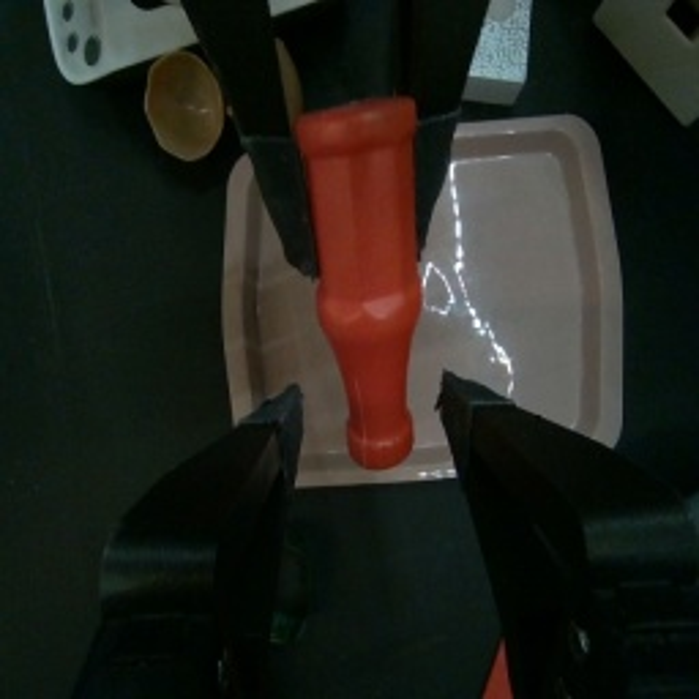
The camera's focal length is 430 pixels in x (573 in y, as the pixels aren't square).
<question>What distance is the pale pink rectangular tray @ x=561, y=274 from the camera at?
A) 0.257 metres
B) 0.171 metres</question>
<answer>A</answer>
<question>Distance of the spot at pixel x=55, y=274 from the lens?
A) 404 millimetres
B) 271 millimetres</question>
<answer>B</answer>
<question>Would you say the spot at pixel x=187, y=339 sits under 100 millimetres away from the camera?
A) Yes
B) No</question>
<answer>B</answer>
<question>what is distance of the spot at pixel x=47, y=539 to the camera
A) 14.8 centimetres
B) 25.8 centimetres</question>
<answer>B</answer>
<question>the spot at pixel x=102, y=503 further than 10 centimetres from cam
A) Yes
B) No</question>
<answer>A</answer>
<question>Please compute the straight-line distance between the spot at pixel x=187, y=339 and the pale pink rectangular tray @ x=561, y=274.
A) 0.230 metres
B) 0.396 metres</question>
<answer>A</answer>
